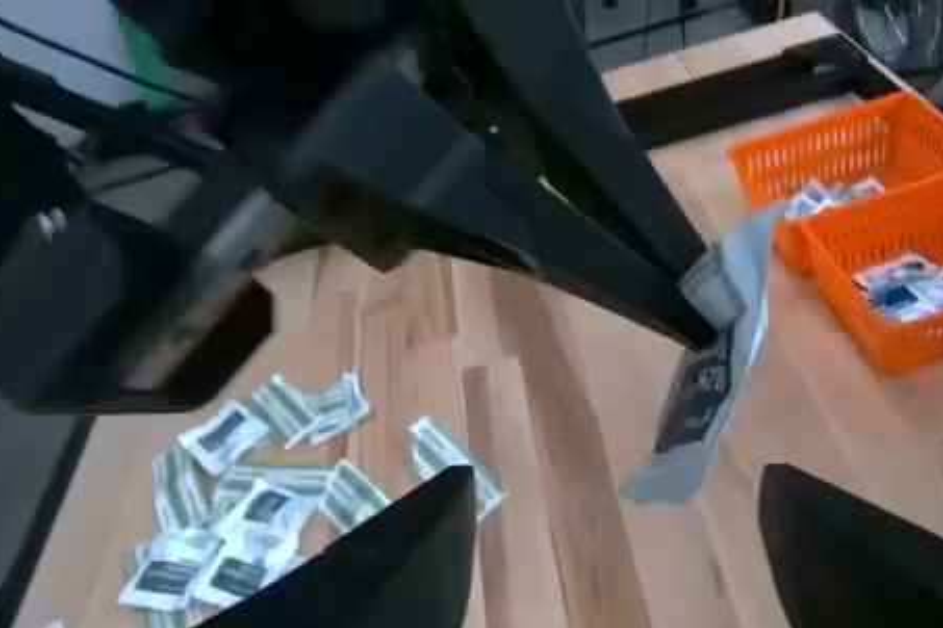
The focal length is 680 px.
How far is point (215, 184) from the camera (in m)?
0.132
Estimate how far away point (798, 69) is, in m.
0.659
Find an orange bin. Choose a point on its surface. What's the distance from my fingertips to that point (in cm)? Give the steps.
Where the fingertips would meet: at (629, 488), depth ≈ 10.9 cm
Orange bin: at (891, 138), depth ≈ 53.7 cm
Ahead = object depth − fingertip depth = 53.7 − 10.9 = 42.8 cm
Right of the fingertips ≈ 25.2 cm
Down from the fingertips ≈ -20.7 cm
Straight-line distance = √(ahead² + right² + down²) = √(42.8² + 25.2² + (-20.7)²) = 53.8 cm
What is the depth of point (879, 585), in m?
0.072
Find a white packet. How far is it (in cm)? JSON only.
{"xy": [215, 443], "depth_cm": 50.3}
